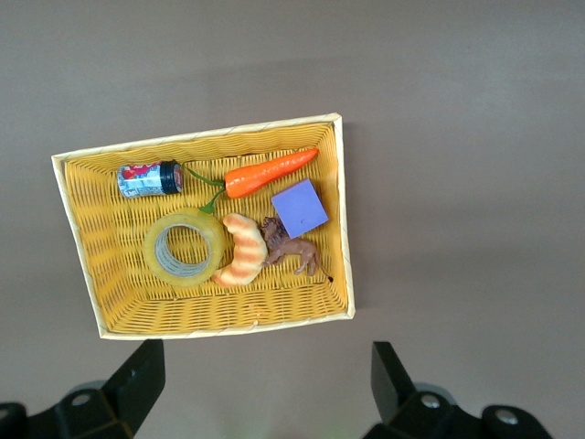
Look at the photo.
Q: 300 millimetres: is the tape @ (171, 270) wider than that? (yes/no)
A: No.
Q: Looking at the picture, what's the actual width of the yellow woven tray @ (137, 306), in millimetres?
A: Approximately 382 millimetres.
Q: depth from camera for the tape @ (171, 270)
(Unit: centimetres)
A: Approximately 52.6 centimetres.
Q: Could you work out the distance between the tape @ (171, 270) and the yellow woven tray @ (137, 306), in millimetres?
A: Approximately 109 millimetres.
